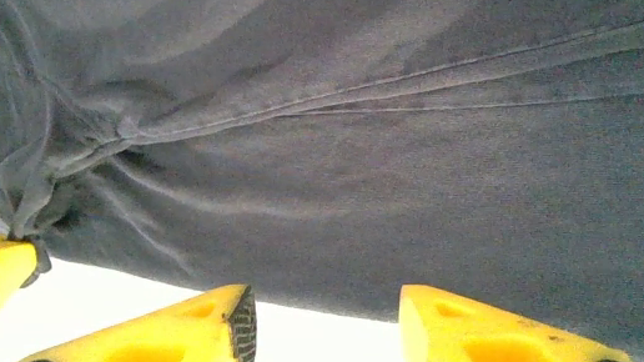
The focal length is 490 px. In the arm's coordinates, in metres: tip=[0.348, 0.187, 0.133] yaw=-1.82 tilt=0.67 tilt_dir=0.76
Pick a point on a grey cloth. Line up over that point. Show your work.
Grey cloth: at (396, 53)
Going straight down, the gripper lands at: (496, 184)
Error right in the image ≈ -0.043 m
Error up in the image ≈ 0.053 m
Image right, in the arm's axes = (cos(yaw), sin(yaw)) = (cos(-1.82), sin(-1.82)) = (-0.247, -0.969)
Image up, in the arm's axes = (-sin(yaw), cos(yaw)) = (0.969, -0.247)
Move = error right · image right + error up · image up = -0.043 · (-0.247, -0.969) + 0.053 · (0.969, -0.247) = (0.062, 0.029) m
New position = tip + move = (0.348, 0.187) + (0.062, 0.029) = (0.410, 0.216) m
Distance to move = √(0.062² + 0.029²) = 0.068 m
Lined up to begin with (within 0.02 m)? 0.068 ≥ 0.02, so no
